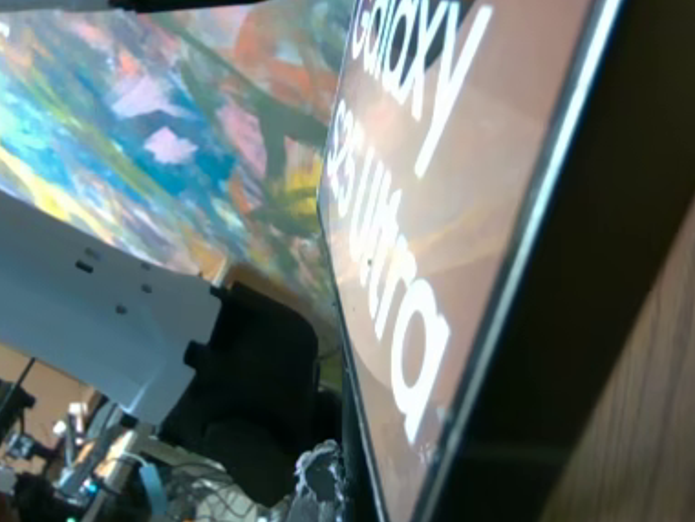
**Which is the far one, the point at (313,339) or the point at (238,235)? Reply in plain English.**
the point at (238,235)

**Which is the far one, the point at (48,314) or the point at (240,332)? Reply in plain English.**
the point at (240,332)

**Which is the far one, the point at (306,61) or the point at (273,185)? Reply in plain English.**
the point at (273,185)

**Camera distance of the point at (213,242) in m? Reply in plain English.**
Looks like 1.619 m.

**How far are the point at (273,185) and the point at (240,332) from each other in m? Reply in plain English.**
Just about 0.993 m.

